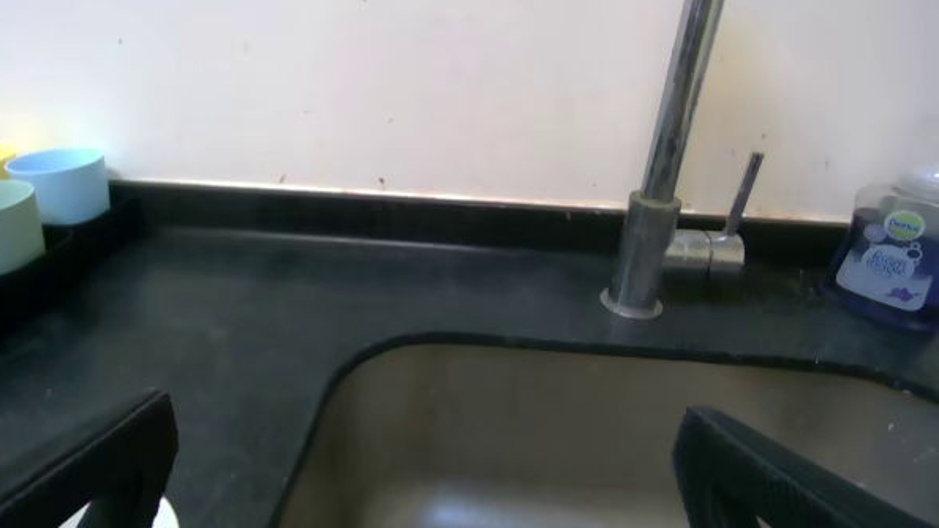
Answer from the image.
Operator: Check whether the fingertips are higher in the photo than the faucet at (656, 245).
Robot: no
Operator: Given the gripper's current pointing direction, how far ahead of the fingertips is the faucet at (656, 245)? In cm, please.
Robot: 26.4 cm
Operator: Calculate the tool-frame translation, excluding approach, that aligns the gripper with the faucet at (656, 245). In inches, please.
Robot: 6.3 in right and 4.1 in down
